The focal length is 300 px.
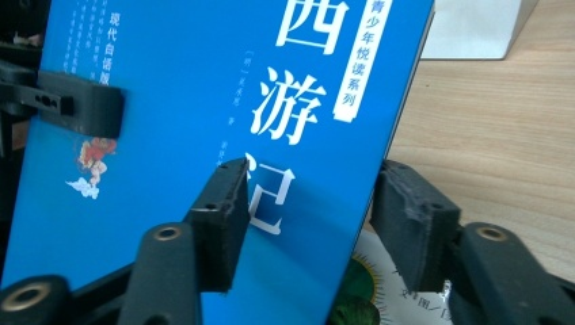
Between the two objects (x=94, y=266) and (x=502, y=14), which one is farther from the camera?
(x=502, y=14)

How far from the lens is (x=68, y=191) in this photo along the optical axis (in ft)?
0.48

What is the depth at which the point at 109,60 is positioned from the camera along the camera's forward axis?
0.13 m

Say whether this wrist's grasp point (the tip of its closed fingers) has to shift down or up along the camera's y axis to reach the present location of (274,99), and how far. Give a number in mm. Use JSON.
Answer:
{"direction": "up", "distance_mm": 26}

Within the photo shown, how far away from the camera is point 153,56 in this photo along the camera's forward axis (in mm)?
111

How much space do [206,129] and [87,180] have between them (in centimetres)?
8.2

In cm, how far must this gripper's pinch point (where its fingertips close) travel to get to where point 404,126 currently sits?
11.2

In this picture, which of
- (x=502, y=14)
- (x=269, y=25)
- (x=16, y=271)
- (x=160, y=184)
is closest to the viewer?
(x=269, y=25)

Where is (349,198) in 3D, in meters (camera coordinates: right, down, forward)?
(0.018, 0.010, 0.084)

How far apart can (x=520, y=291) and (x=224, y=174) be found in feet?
0.23

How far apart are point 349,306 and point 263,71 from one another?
10.4 centimetres

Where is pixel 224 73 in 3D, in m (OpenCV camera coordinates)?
(-0.021, -0.029, 0.098)

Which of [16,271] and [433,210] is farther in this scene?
[16,271]

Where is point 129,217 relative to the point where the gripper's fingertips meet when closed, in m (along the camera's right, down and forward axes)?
(-0.073, 0.016, 0.008)

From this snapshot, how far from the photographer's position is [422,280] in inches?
2.79

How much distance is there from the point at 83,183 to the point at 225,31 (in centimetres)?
10.6

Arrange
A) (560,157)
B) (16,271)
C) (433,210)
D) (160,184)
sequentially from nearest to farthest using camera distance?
1. (433,210)
2. (160,184)
3. (560,157)
4. (16,271)

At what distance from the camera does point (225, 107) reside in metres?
0.10

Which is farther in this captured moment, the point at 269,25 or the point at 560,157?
the point at 560,157

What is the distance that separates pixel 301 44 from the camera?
8.7cm

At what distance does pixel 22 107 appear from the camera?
0.13 m

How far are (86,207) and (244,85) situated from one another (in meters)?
0.11

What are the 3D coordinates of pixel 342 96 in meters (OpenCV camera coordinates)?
(0.016, -0.019, 0.084)

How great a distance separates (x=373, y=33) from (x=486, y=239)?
5.7 centimetres

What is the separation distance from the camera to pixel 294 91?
8.9cm

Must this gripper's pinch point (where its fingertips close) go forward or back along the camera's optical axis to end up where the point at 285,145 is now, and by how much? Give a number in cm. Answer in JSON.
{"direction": "back", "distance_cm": 2.1}

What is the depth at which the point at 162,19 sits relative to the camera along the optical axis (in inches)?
4.28
